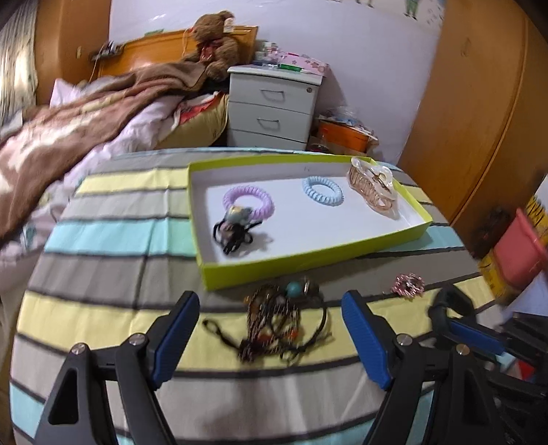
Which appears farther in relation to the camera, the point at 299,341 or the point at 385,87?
the point at 385,87

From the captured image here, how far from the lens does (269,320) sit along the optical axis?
0.149 meters

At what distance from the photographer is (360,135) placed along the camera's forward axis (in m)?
1.104

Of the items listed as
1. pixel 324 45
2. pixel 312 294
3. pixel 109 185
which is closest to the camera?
pixel 312 294

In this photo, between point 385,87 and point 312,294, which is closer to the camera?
point 312,294

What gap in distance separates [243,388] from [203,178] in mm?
225

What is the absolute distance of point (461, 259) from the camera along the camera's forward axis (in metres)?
0.241

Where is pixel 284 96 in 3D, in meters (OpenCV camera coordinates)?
(0.045, -0.536, 0.848)

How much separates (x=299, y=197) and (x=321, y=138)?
2.970 ft

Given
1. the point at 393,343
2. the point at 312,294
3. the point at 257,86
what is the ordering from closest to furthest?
the point at 393,343
the point at 312,294
the point at 257,86

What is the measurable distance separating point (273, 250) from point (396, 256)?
144mm

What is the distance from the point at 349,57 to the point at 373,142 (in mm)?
546

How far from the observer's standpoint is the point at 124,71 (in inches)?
46.78

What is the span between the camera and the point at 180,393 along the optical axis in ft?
0.350

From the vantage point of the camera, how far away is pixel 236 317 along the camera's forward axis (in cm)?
15.7

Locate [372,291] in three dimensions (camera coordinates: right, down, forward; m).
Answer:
(0.093, 0.064, 0.191)

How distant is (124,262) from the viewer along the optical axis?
17.1 centimetres

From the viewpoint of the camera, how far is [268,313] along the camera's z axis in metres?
0.151

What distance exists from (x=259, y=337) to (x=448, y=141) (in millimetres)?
1019

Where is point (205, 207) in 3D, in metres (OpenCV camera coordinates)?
(-0.074, -0.017, 0.235)

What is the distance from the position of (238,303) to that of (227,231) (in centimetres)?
6.3

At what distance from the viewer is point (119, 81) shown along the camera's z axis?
2.620ft

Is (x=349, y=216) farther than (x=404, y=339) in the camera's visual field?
Yes
